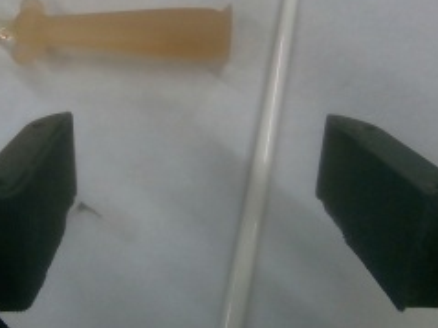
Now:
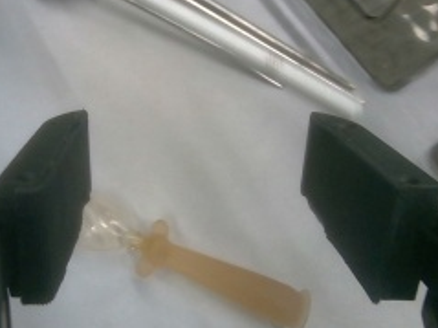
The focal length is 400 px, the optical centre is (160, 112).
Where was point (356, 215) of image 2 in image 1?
on the gripper
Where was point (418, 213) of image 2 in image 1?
on the gripper
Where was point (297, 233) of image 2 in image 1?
out of view
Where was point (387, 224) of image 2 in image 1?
on the gripper
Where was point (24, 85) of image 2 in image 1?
out of view
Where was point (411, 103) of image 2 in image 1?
out of view
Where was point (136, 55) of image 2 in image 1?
out of view
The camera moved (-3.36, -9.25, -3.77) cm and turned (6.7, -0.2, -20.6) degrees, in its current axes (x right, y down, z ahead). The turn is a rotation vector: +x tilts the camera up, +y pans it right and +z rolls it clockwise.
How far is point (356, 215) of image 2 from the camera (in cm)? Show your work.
Match in image 1: it moves with the camera, so can't triangulate
Depth by eye ≈ 8.0 cm
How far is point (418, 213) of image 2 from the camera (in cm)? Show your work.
Match in image 1: it moves with the camera, so can't triangulate
Depth by eye ≈ 6.8 cm
